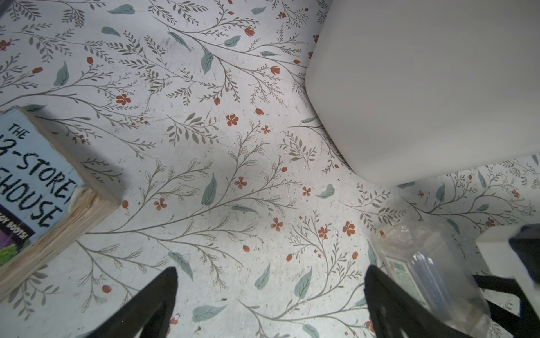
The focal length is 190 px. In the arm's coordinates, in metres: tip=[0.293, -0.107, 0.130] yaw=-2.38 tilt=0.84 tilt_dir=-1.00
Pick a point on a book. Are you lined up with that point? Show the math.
Book: pixel (55, 201)
Going straight down, the gripper lands at: (245, 260)
Gap right in the image ~ -0.161 m
Gap up in the image ~ 0.047 m
Image right, in the arm's axes = (cos(yaw), sin(yaw)) = (cos(-2.38), sin(-2.38)) = (-0.724, -0.690)
Image up, in the arm's axes = (-sin(yaw), cos(yaw)) = (0.690, -0.724)
Move = gap right * image right + gap up * image up = -0.161 * (-0.724, -0.690) + 0.047 * (0.690, -0.724) = (0.149, 0.077) m
Goal = tip + move = (0.293, -0.107) + (0.149, 0.077) = (0.442, -0.030) m
Length of the move = sqrt(0.149**2 + 0.077**2) = 0.168 m
Lined up (within 0.02 m)? 0.168 >= 0.02, so no
